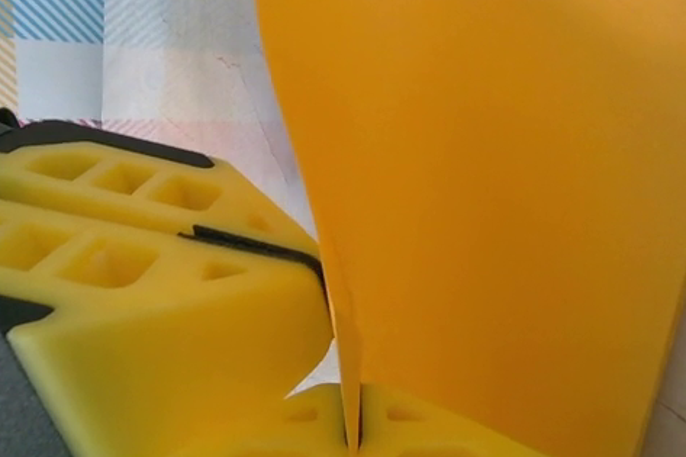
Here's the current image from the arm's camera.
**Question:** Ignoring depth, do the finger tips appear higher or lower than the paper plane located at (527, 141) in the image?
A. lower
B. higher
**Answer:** A

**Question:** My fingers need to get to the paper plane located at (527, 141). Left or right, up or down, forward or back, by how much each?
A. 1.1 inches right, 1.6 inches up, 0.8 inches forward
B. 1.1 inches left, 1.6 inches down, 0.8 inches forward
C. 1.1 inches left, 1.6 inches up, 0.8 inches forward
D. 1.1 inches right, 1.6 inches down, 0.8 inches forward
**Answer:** A

